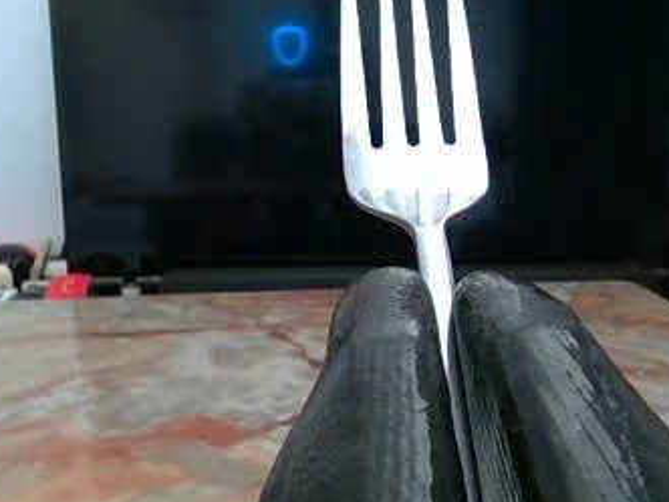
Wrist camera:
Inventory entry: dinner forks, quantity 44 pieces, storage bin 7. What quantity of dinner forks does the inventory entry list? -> 44 pieces
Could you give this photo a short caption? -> Fork held upright between black gripper fingers
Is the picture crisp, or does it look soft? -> It looks rather soft and low in resolution, with bright glare on the metal.
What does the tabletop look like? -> Glossy and marbled, in grey, cream and reddish tones
Straight-line distance, the fork located at 416,178 to the spot at 23,422? Answer in a sentence. -> Measured point to point, the fork located at 416,178 and the spot at 23,422 are 465 mm apart.
The spot at 470,190 to the spot at 250,369, how far? Answer in a sentence. -> distance from the spot at 470,190 to the spot at 250,369 is roughly 502 mm
Can you tell how far the spot at 250,369 is from the camera? Tell me briefly. -> The depth of the spot at 250,369 is 610 mm.
